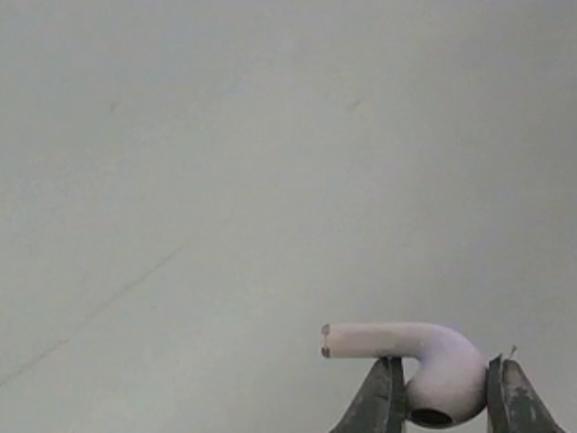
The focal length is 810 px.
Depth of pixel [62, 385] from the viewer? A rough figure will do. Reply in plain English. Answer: Pixel [62, 385] lies at roughly 35cm from the camera.
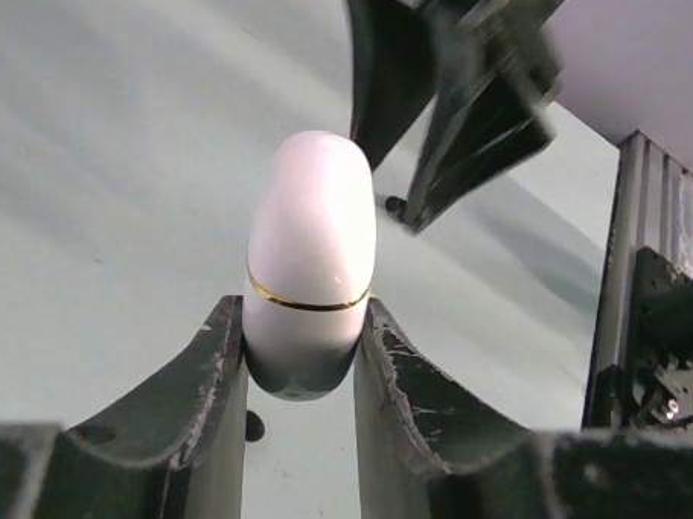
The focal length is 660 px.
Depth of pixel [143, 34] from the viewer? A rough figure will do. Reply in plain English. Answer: Pixel [143, 34] lies at roughly 49cm from the camera.
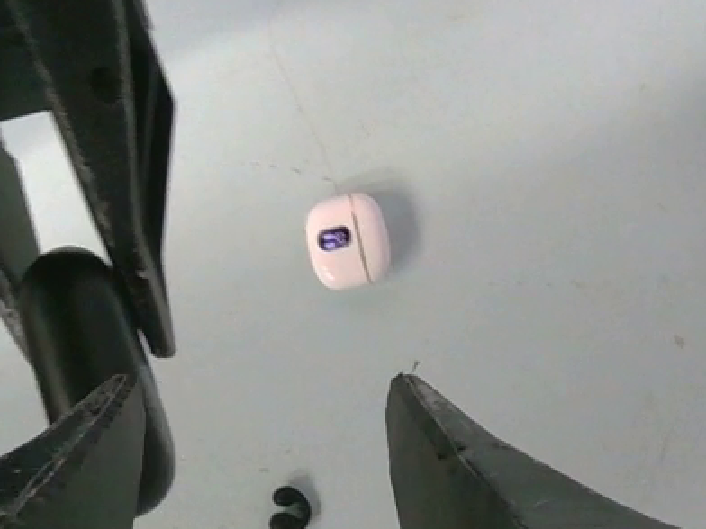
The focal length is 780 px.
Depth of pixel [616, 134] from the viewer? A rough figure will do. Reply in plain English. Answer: Pixel [616, 134] lies at roughly 46cm from the camera.
